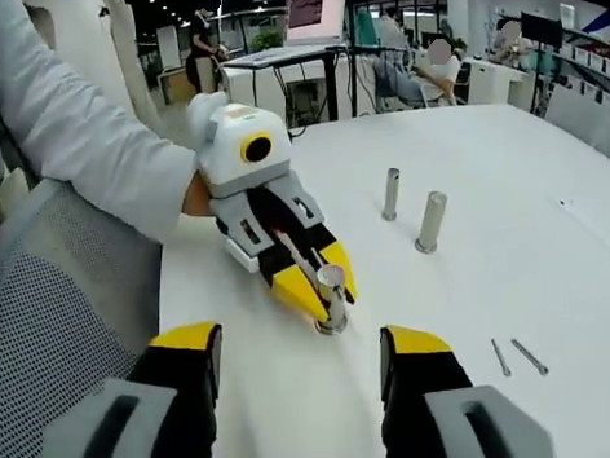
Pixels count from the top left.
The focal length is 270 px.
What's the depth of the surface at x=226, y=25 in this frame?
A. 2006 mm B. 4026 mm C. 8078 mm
B
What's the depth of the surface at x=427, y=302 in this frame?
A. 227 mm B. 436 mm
A
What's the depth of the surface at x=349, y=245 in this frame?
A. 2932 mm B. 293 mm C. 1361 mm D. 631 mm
B
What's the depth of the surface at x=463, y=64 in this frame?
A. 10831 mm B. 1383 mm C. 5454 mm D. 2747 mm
D
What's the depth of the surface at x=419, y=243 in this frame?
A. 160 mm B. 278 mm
B
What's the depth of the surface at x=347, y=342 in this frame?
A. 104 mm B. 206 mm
B
